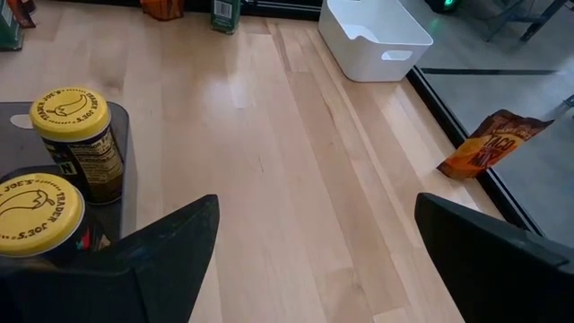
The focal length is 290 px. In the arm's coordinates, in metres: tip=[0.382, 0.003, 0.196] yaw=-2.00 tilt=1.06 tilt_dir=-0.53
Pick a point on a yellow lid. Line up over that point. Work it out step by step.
Yellow lid: at (40, 198)
Spot straight below the gripper: (256, 318)
Offset right in the image ~ -0.144 m
Offset up in the image ~ 0.034 m
Image right, in the arm's axes = (cos(yaw), sin(yaw)) = (cos(-2.00), sin(-2.00)) = (-0.416, -0.909)
Image up, in the arm's axes = (-sin(yaw), cos(yaw)) = (0.909, -0.416)
Move = offset right * image right + offset up * image up = -0.144 * (-0.416, -0.909) + 0.034 * (0.909, -0.416) = (0.091, 0.117) m
Goal = tip + move = (0.382, 0.003) + (0.091, 0.117) = (0.473, 0.120) m
Length of the move = sqrt(0.091**2 + 0.117**2) = 0.148 m
Lined up already (within 0.02 m)? 0.148 >= 0.02, so no
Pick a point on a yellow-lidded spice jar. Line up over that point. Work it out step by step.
Yellow-lidded spice jar: at (70, 116)
Spot straight below the gripper: (256, 318)
Offset right in the image ~ -0.157 m
Offset up in the image ~ 0.100 m
Image right, in the arm's axes = (cos(yaw), sin(yaw)) = (cos(-2.00), sin(-2.00)) = (-0.416, -0.909)
Image up, in the arm's axes = (-sin(yaw), cos(yaw)) = (0.909, -0.416)
Move = offset right * image right + offset up * image up = -0.157 * (-0.416, -0.909) + 0.100 * (0.909, -0.416) = (0.156, 0.101) m
Goal = tip + move = (0.382, 0.003) + (0.156, 0.101) = (0.538, 0.104) m
Length of the move = sqrt(0.156**2 + 0.101**2) = 0.186 m
Lined up already (within 0.02 m)? 0.186 >= 0.02, so no
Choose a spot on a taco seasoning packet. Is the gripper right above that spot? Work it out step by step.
Taco seasoning packet: at (505, 130)
Spot straight below the gripper: (256, 318)
Offset right in the image ~ 0.277 m
Offset up in the image ~ 0.195 m
Image right, in the arm's axes = (cos(yaw), sin(yaw)) = (cos(-2.00), sin(-2.00)) = (-0.416, -0.909)
Image up, in the arm's axes = (-sin(yaw), cos(yaw)) = (0.909, -0.416)
Move = offset right * image right + offset up * image up = 0.277 * (-0.416, -0.909) + 0.195 * (0.909, -0.416) = (0.062, -0.333) m
Goal = tip + move = (0.382, 0.003) + (0.062, -0.333) = (0.444, -0.330) m
Length of the move = sqrt(0.062**2 + (-0.333)**2) = 0.339 m
Lined up (within 0.02 m)? 0.339 >= 0.02, so no
